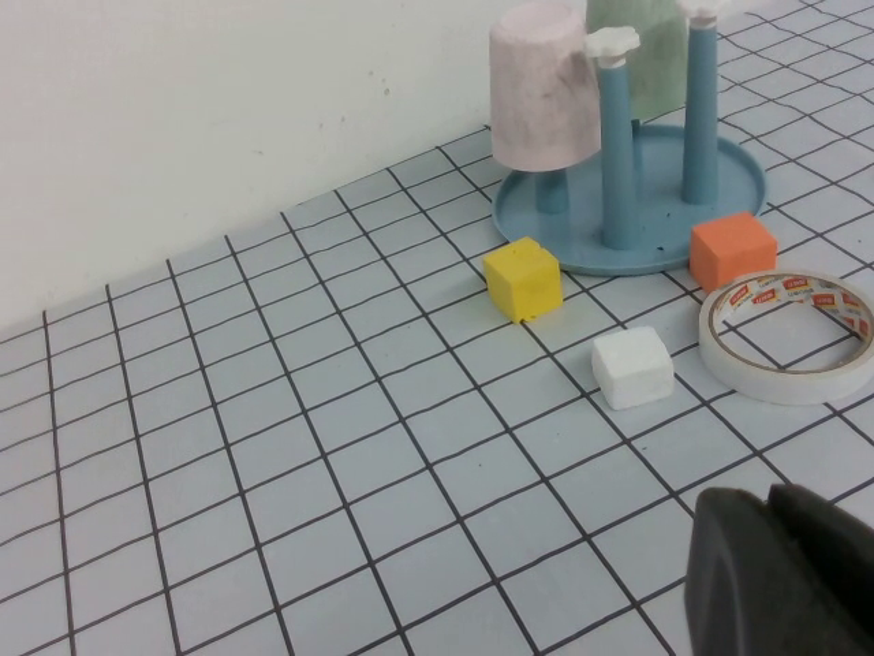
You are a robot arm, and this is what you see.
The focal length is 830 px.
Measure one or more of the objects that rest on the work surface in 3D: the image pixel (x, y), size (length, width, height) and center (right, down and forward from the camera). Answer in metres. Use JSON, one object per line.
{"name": "white cube", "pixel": [632, 368], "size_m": [0.038, 0.031, 0.028], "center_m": [0.104, 0.025, 0.446]}

